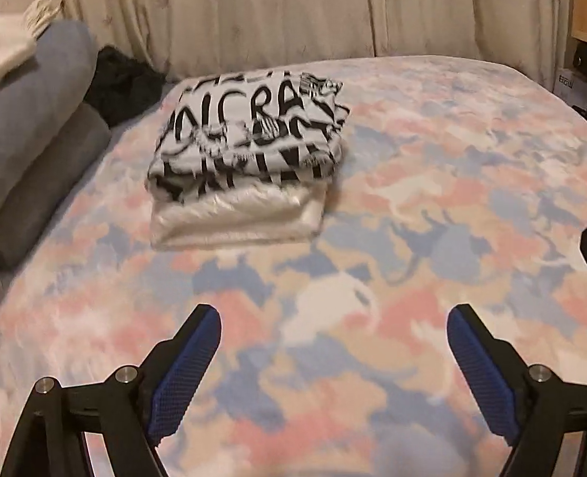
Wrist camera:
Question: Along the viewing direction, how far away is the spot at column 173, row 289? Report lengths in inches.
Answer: 22.1 inches

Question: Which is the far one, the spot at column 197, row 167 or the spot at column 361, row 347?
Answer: The spot at column 197, row 167

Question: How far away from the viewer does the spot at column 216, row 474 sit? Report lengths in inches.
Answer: 12.1 inches

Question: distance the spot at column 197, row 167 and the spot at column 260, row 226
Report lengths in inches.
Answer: 6.1 inches

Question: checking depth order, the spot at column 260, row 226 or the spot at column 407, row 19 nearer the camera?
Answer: The spot at column 260, row 226

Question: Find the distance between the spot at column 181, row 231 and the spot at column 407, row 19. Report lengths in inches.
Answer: 54.8 inches

